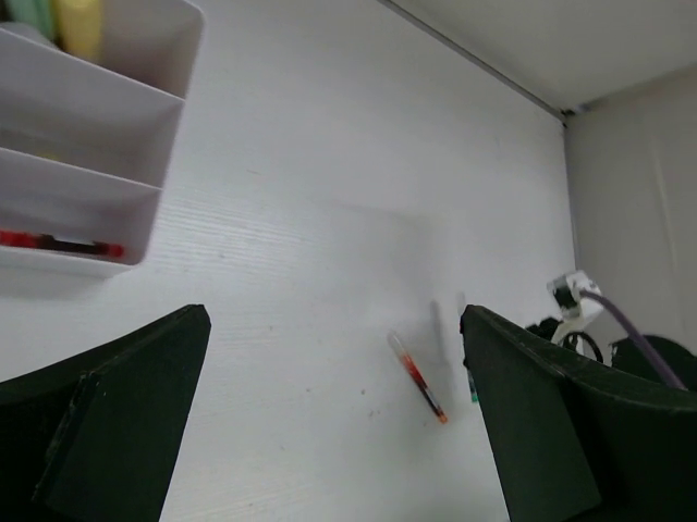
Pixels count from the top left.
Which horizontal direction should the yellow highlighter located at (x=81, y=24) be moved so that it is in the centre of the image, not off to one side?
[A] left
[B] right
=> [B] right
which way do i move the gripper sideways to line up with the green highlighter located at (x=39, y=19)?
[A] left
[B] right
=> [A] left
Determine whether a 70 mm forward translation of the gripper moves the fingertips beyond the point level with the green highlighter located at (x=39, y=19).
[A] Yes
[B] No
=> [B] No
